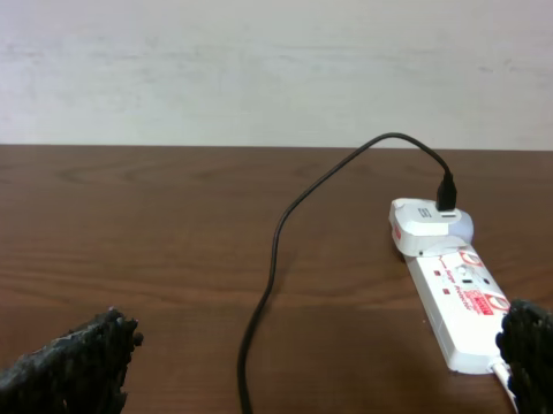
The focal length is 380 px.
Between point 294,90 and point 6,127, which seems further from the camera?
point 6,127

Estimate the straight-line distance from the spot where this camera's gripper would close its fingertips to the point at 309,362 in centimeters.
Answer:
19.7

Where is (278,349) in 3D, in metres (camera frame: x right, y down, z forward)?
(0.002, 0.108, 0.285)

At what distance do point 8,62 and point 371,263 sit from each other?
0.59 meters

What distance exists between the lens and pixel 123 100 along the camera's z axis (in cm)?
59.4

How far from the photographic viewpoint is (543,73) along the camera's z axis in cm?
52.9

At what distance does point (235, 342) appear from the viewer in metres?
0.29

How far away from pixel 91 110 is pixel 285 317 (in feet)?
1.58

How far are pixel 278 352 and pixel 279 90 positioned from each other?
407mm

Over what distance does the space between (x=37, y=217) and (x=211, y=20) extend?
1.112ft

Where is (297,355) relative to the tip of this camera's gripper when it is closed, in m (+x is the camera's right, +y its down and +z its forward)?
(0.009, 0.077, 0.184)

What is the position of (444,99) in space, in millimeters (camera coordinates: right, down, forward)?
(261, -168, 560)

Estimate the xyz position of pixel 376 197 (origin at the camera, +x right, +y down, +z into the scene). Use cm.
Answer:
(12.9, -1.3, 47.2)

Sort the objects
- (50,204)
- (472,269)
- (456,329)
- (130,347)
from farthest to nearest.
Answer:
(50,204) > (472,269) > (456,329) > (130,347)

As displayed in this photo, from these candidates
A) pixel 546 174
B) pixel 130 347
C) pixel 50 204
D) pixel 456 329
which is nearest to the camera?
pixel 130 347

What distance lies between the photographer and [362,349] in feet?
0.92

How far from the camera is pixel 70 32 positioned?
1.793 ft

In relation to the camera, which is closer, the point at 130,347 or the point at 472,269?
the point at 130,347

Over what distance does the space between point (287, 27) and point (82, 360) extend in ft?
1.74

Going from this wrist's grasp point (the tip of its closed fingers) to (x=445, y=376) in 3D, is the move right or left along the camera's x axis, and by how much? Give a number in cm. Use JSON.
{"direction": "right", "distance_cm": 11.3}

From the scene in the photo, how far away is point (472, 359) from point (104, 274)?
32.3cm

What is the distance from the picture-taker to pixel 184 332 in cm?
30.2

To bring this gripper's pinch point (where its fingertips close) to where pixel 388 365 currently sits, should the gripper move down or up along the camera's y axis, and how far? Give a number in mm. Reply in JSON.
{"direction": "down", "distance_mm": 82}

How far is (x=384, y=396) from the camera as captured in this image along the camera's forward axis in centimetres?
24.8

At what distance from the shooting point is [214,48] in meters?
0.55

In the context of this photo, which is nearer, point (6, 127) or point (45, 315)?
point (45, 315)

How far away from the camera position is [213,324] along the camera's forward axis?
30.9 cm
